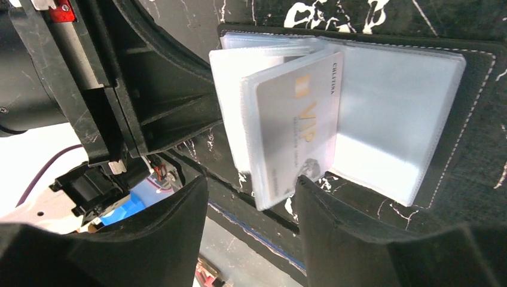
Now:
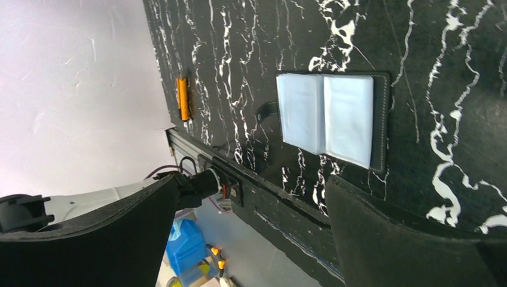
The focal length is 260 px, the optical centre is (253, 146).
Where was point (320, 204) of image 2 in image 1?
[295, 215]
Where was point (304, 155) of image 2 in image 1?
hidden
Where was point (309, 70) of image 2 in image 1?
[287, 27]
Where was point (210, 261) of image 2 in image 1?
hidden
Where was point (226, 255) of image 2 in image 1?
hidden
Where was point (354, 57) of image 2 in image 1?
[397, 14]
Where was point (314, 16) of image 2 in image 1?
out of view
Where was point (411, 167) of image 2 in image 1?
[466, 214]
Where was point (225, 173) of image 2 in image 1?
[155, 153]
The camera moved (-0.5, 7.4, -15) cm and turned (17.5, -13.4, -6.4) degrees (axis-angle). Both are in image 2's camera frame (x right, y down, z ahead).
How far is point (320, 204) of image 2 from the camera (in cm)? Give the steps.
Same point in image 1: (295, 215)
Lens distortion: small
Corrected for the turn = (295, 215) rotated by (-17.5, 13.4, 6.4) degrees = (358, 330)
Shift in y = 330 - 204 = 126 px
Pixels from centre = 330 - 146 = 184 px
Depth = (focal length * move down - pixels from centre * move ahead) / shift = (260 * 7.4 - 184 * (-15)) / 126 = (1924 - (-2760)) / 126 = 4684 / 126 = 37.2 cm
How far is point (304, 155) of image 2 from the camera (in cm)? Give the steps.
Same point in image 1: hidden, so can't triangulate
Depth by eye ≈ 36.4 cm
